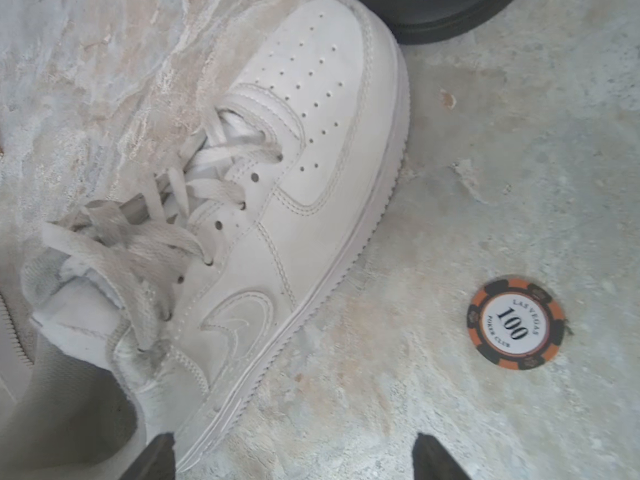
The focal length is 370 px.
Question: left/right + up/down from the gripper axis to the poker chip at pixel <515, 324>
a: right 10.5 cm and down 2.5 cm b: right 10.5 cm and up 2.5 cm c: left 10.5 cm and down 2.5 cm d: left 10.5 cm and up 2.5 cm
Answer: a

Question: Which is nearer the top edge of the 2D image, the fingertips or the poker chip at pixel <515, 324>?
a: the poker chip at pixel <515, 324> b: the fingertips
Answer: a

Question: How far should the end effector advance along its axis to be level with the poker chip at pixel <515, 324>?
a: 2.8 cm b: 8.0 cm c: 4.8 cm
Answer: b

